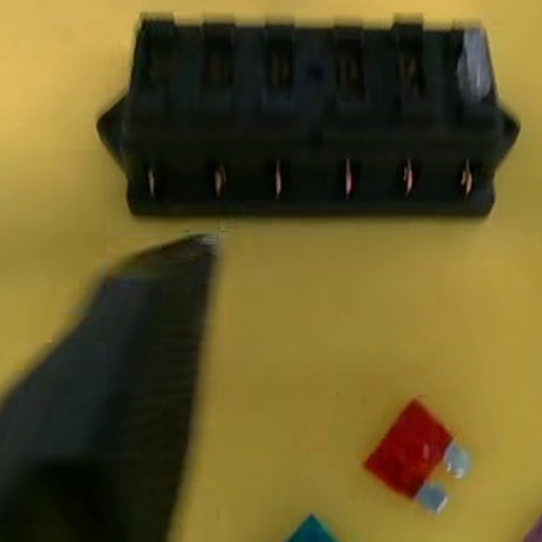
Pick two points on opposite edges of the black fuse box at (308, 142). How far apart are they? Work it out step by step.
True size ≈ 4.9 cm
Endpoints: (308, 214), (309, 26)
Size in pixels = √((309 - 308)² + (214 - 26)²) = 188 px
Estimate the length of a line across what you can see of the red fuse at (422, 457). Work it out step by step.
True size ≈ 1.8 cm
Endpoints: (398, 491), (444, 429)
Size in pixels = √((444 - 398)² + (491 - 429)²) = 77 px
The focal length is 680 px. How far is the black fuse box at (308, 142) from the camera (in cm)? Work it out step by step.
Depth = focal length × true size / size in pixels = 680 × 4.9 / 188 = 17.7 cm
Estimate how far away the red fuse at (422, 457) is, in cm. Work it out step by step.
Depth = focal length × true size / size in pixels = 680 × 1.8 / 77 = 15.9 cm
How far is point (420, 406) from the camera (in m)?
0.161
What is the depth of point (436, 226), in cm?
19.1
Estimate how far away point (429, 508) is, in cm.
15.3
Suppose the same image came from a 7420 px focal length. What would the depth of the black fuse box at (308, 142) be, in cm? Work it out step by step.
Depth = focal length × true size / size in pixels = 7420 × 4.9 / 188 = 193.4 cm
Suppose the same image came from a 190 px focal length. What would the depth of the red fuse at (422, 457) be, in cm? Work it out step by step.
Depth = focal length × true size / size in pixels = 190 × 1.8 / 77 = 4.4 cm
